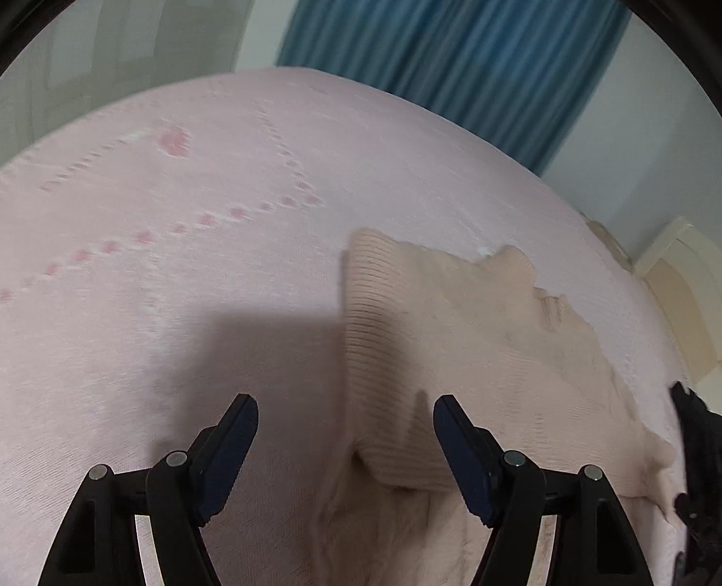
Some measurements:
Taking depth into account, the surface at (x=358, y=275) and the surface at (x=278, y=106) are 17.5 in apart.
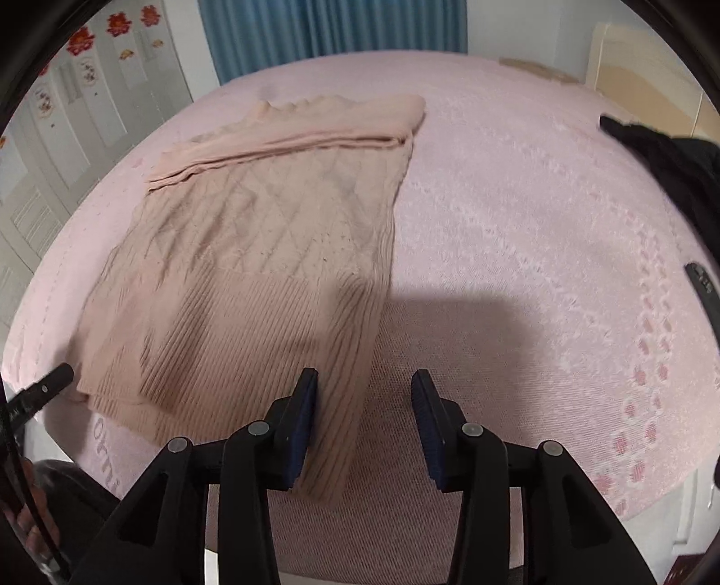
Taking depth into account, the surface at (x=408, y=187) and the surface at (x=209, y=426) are 9.3 in apart.
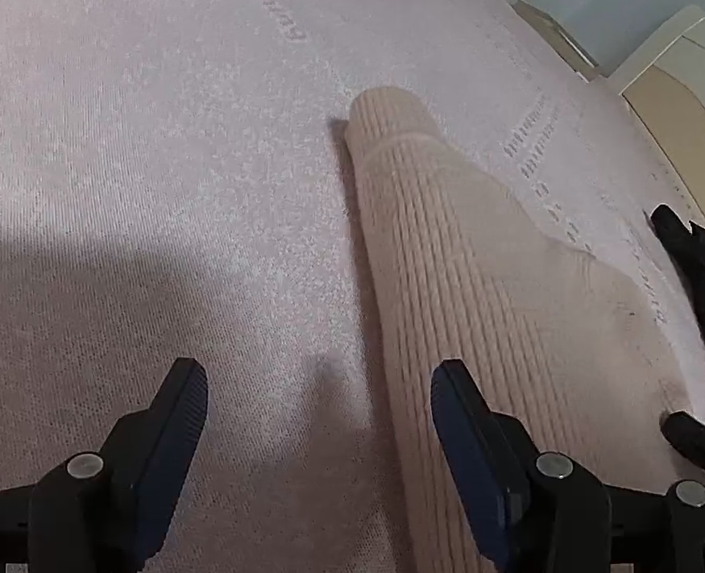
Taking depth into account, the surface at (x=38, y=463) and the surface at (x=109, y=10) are 9.6 in apart.
